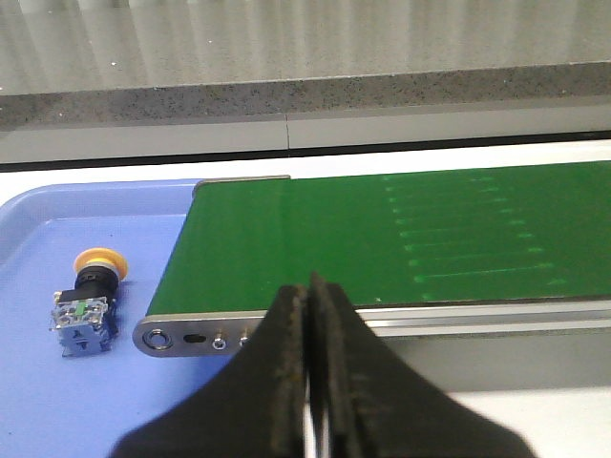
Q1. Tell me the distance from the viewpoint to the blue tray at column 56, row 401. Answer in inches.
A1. 11.7in

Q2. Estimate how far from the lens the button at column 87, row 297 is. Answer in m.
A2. 0.328m

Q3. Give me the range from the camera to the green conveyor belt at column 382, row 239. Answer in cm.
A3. 30.8cm

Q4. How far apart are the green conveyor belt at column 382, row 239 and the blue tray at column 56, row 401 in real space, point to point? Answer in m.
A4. 0.229m

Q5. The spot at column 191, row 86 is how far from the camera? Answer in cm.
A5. 52.7cm

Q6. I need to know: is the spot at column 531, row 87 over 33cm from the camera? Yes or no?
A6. yes

